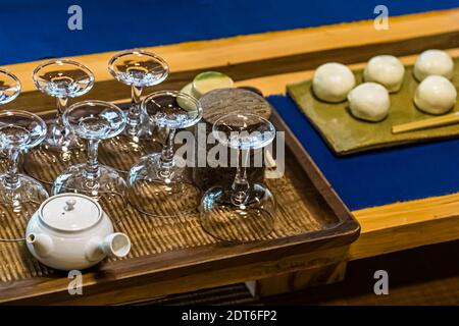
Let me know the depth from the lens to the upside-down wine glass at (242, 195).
4.3 feet.
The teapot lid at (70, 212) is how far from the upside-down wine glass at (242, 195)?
0.6 feet.
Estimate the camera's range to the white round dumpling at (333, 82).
5.0 feet.
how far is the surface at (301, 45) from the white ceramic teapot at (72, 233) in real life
1.7 feet.
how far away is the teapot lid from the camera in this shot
4.0 feet.
